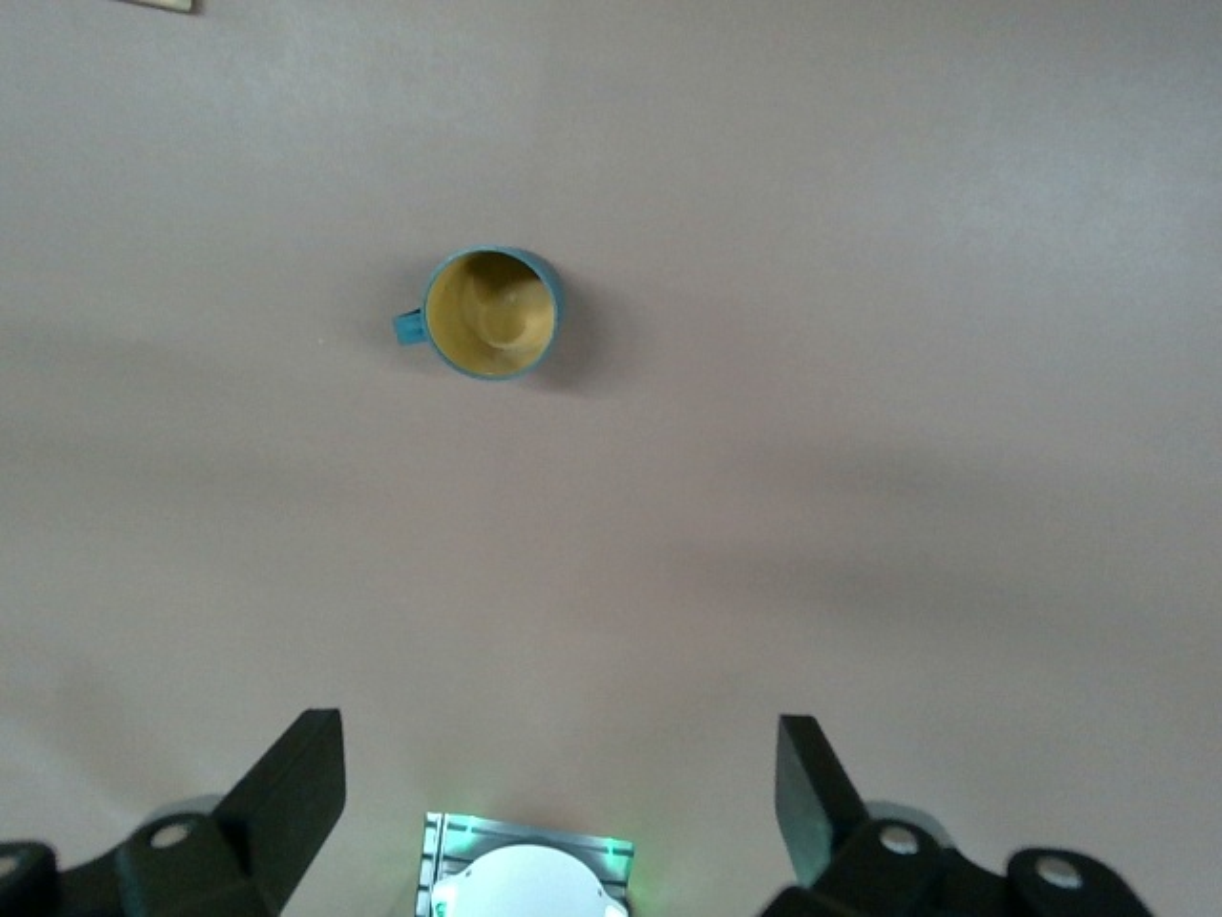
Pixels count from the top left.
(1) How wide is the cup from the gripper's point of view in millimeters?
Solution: My estimate is 100 millimeters.
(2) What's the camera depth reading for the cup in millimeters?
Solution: Roughly 539 millimeters.
